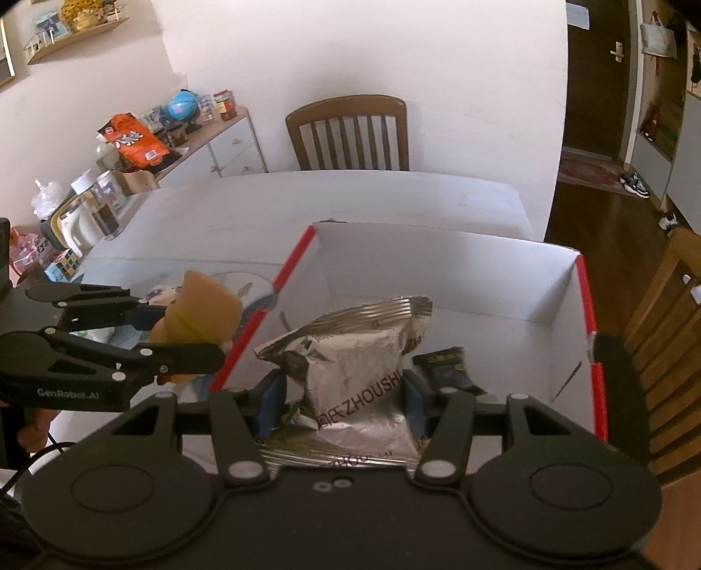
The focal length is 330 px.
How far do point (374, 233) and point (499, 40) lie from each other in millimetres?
936

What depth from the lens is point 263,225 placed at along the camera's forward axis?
518 millimetres

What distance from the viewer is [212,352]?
0.204 metres

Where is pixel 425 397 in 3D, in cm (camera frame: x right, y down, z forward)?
(2.2, 2.9, 9.6)

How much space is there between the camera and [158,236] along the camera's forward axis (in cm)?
57.5

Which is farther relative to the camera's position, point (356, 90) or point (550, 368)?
point (356, 90)

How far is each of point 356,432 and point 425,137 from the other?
115.2 centimetres

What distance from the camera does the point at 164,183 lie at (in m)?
0.818

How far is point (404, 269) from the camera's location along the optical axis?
34.2cm

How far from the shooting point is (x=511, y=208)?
18.52 inches

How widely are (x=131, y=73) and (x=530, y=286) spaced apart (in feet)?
4.795

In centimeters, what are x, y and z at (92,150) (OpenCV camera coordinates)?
(-85.6, -49.7, 73.4)

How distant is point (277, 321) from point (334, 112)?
0.966m

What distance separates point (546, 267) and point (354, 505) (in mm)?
310

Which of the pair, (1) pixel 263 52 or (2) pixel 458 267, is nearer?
(2) pixel 458 267

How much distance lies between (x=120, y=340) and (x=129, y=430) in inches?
17.31

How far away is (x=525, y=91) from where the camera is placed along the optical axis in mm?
797

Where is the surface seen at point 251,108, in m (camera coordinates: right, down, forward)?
(-0.398, -0.758, 1.083)

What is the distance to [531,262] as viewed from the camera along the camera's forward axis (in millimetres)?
286

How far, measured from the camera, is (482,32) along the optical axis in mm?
696

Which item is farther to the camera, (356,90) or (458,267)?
(356,90)

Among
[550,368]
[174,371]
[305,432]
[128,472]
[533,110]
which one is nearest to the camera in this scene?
[128,472]

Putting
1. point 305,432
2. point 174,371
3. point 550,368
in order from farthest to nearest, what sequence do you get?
1. point 550,368
2. point 174,371
3. point 305,432
